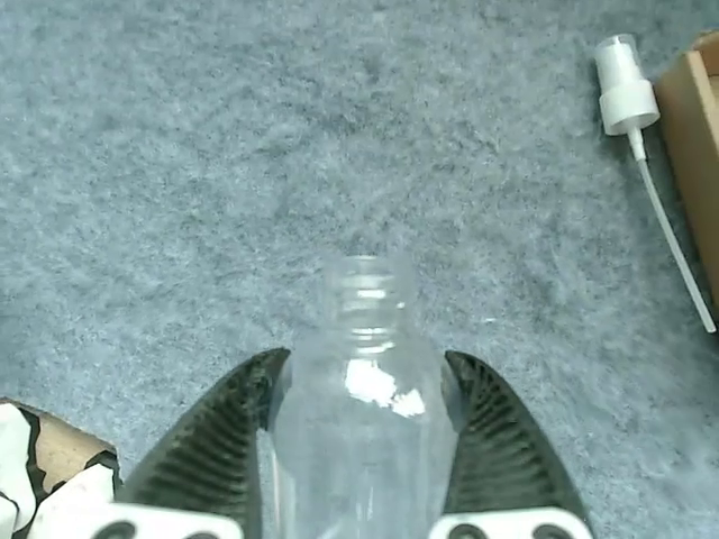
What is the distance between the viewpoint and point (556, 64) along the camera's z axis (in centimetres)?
24.7

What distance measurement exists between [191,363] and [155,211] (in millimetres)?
81

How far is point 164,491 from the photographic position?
7.9 cm

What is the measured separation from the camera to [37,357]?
0.266 m

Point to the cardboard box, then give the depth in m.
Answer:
[697,125], 0.208 m

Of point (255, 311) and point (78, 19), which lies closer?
point (255, 311)

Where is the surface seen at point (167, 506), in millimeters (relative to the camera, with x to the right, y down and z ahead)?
(-31, 36, 77)

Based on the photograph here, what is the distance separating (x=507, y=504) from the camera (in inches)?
3.15

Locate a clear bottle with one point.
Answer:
(354, 431)

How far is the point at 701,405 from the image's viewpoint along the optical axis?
9.07 inches

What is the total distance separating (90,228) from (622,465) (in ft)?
0.945

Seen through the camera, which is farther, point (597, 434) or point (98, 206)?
point (98, 206)

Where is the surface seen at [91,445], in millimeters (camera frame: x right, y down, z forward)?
(-146, 91, 264)

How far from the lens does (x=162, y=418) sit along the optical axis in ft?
0.842

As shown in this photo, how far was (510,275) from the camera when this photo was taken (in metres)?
0.244

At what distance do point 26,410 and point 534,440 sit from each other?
270 mm

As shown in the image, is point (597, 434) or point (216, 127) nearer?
point (597, 434)

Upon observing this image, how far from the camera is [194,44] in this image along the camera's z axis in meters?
0.269

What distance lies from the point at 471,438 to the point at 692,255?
7.64 inches
